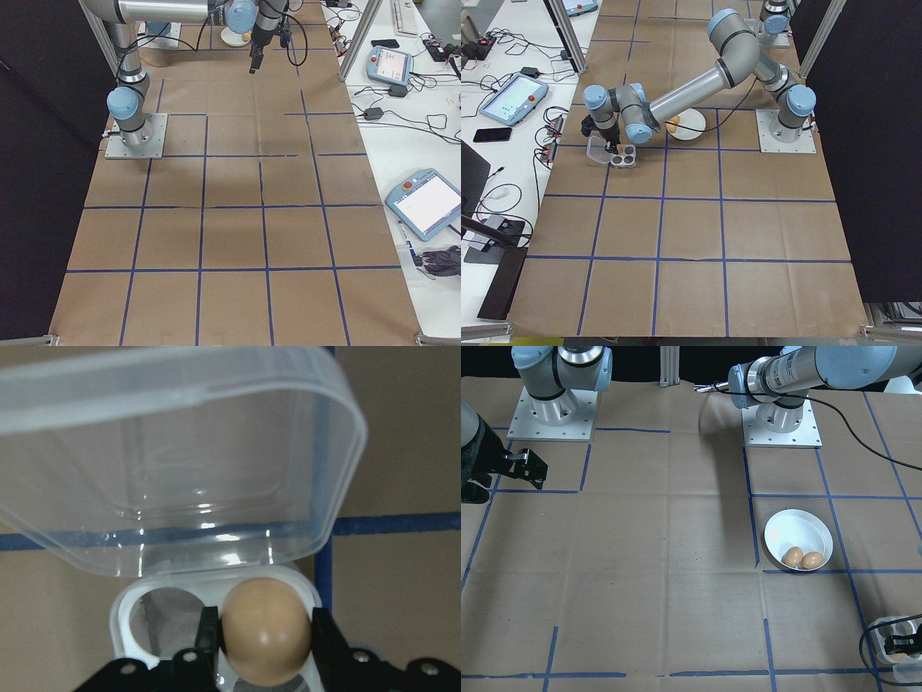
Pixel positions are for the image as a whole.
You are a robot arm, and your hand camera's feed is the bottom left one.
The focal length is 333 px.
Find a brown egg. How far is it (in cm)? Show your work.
Position in the image: (266, 631)
Edge pixels: (223, 632), (310, 632)
Size in the image = 310 - 223 = 87 px
True size ≈ 3.7 cm
Depth = focal length * true size / size in the image = 333 * 3.7 / 87 = 14.2 cm
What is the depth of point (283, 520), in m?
0.182
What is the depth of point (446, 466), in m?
0.175
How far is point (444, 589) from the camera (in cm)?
18.8
